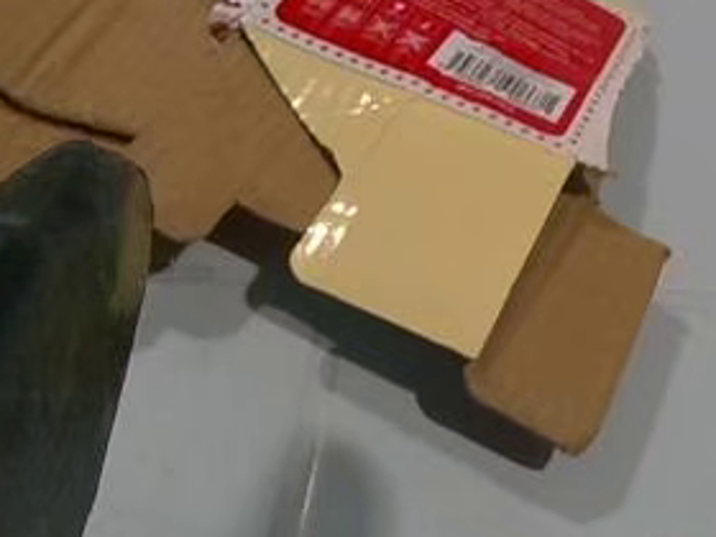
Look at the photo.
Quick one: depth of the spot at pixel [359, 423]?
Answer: Close to 195 millimetres.
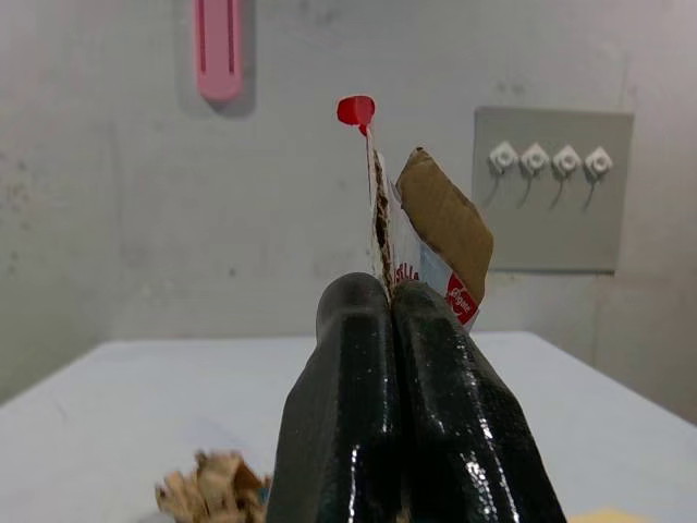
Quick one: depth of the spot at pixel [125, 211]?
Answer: Close to 808 millimetres.
